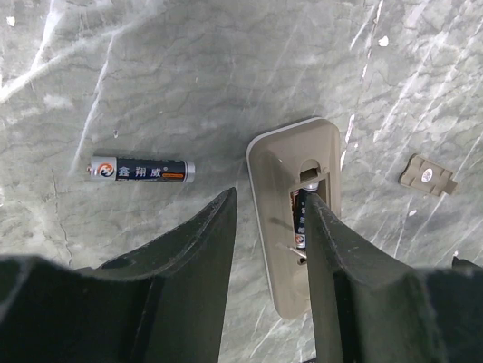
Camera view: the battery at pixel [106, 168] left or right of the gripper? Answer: left
